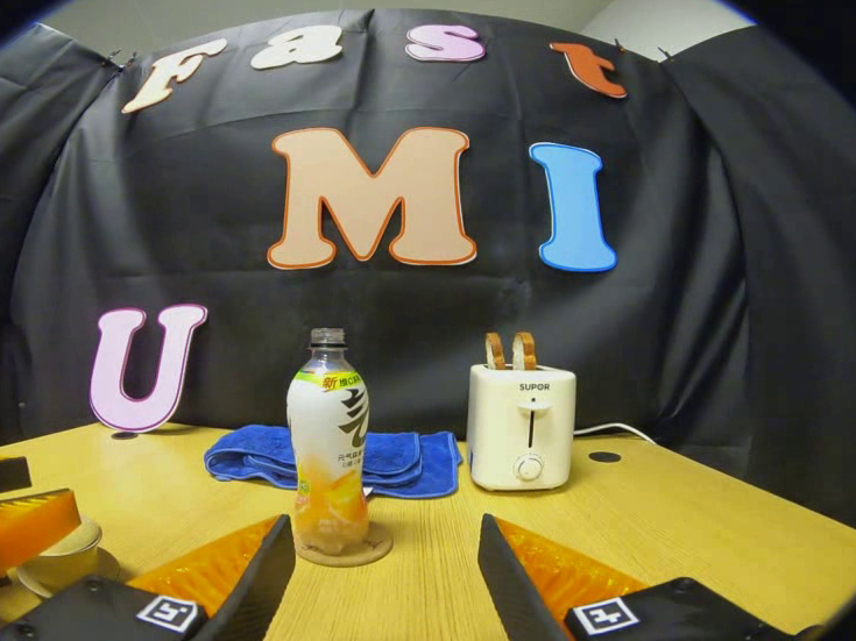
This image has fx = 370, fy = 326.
Q: Which side of the white toaster near 521,400 needs a block so the bottle near 325,394 can't slide sideways into it, right or left, from the camera's view?
A: left
Q: To carry something from the bottle near 325,394 over to the white toaster near 521,400, which direction in the camera image does the arm travel, right or left?
A: right
Q: Moving straight at a fixed speed, which of the bottle near 325,394 or the white toaster near 521,400 would take the camera more seconds to touch?
A: the white toaster
